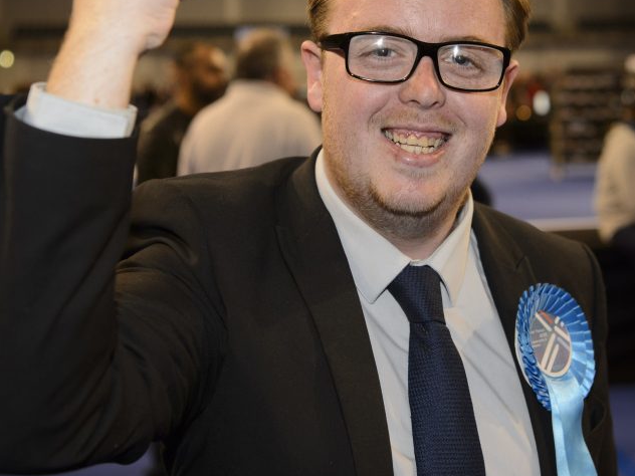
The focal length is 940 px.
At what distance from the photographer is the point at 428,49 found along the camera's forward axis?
45.4 inches

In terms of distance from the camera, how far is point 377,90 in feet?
3.88

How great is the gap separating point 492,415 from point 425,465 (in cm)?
16

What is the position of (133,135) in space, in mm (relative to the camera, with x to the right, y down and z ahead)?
(-162, -91, 832)

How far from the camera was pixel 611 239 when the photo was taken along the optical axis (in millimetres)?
4765

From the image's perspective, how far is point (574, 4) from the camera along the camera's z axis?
75.8 ft

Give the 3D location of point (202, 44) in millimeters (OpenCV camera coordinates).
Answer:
(-456, -768, 3728)

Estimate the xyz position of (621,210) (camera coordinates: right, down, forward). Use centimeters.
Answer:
(154, -14, 470)

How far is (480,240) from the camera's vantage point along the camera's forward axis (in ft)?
4.64

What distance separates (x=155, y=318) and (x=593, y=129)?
13.7 metres

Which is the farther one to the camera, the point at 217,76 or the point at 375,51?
the point at 217,76

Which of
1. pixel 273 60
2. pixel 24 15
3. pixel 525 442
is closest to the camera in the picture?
pixel 525 442

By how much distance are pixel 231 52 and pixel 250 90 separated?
1767 cm

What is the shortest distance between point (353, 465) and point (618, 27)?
24119 mm

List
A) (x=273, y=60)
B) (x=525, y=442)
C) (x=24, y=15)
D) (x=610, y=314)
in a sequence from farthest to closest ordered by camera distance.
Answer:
(x=24, y=15) → (x=610, y=314) → (x=273, y=60) → (x=525, y=442)

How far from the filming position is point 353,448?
3.56 feet

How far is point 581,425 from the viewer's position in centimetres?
129

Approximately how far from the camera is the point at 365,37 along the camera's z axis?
1166mm

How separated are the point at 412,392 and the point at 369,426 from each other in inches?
4.0

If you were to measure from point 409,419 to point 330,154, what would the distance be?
36 centimetres

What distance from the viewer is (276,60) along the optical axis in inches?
140

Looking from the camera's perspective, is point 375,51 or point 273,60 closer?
point 375,51

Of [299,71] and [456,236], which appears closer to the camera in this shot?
[456,236]
